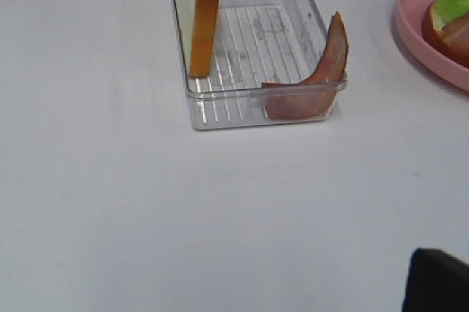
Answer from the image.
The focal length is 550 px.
With x counting up from the image's left edge, would assigning the bread slice at (196, 12)'s x to the reddish-brown bacon strip at (297, 105) by mistake give an x that is too small or too large?
Answer:
too small
Counting the bread slice at (196, 12) and the reddish-brown bacon strip at (297, 105), how many lie further right in the image than the reddish-brown bacon strip at (297, 105): none or one?
Answer:
none
